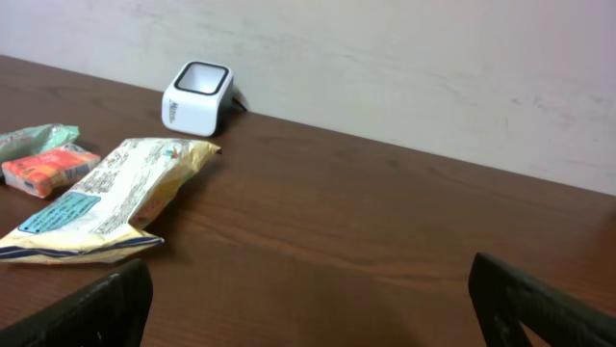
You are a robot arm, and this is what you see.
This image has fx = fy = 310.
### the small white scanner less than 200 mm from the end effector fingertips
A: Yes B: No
B

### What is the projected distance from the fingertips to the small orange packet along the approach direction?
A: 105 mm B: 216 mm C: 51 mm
B

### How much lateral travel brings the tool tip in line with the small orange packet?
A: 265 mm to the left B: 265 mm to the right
A

